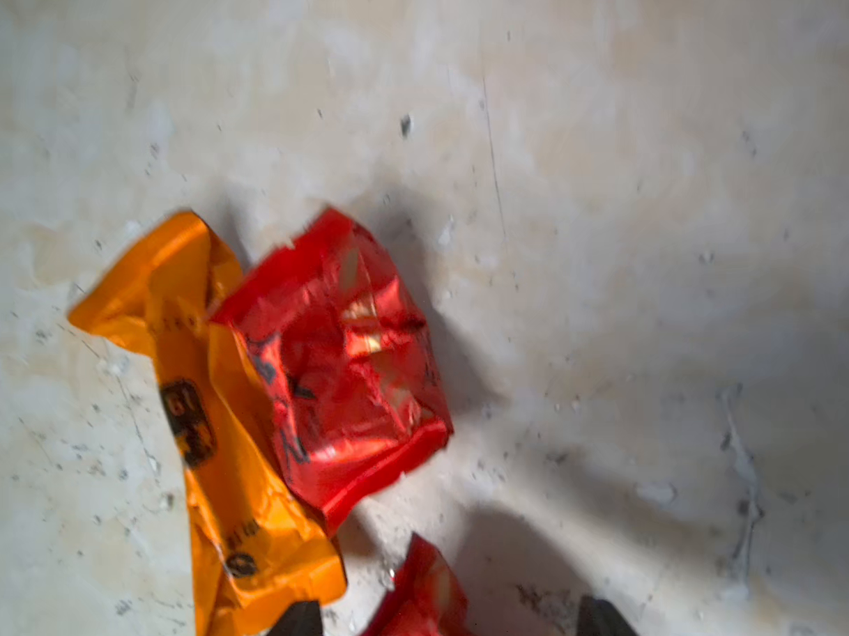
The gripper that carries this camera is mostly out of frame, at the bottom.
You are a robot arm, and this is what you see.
Is it a move to the right to line the TCP up with the yellow packet? Yes or no?
No
What's the approach distance from the fingertips to the yellow packet (centimetres)?
4.4 cm
